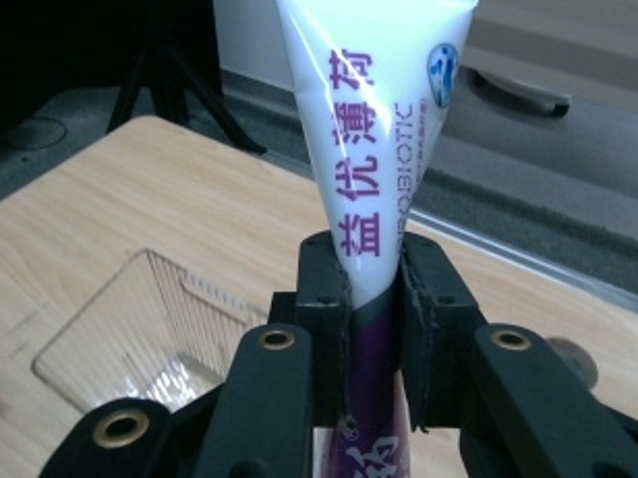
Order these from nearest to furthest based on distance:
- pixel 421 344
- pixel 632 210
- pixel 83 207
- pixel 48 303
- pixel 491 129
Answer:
pixel 421 344 → pixel 48 303 → pixel 83 207 → pixel 632 210 → pixel 491 129

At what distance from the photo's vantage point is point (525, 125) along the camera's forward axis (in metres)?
1.623

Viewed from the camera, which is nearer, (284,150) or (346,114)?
(346,114)

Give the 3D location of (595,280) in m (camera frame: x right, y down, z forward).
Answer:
(0.723, 0.108, 1.157)

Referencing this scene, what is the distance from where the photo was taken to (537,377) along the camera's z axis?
6.0 cm

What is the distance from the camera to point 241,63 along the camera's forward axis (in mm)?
1627

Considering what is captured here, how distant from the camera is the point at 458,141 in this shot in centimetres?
155.3

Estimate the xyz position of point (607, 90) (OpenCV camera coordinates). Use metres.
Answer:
(0.734, -0.379, 1.123)

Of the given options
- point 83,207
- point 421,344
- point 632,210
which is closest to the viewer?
point 421,344

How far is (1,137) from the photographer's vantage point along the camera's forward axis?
56.11 inches

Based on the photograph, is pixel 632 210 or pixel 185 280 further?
pixel 632 210

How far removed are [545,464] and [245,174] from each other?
48.2 cm

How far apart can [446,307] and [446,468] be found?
28.3cm

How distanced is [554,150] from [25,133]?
1812 millimetres

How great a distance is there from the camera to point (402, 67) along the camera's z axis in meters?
0.077

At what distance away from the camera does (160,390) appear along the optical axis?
0.335 m

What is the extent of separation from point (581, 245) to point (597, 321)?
99.0cm

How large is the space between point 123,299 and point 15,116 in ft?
4.879

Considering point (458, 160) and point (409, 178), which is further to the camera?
point (458, 160)

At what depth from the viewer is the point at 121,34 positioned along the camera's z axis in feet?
5.131

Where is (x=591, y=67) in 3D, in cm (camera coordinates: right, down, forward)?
(68.3, -43.1, 110.9)

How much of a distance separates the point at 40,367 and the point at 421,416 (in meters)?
0.231

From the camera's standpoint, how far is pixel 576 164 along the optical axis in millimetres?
1476
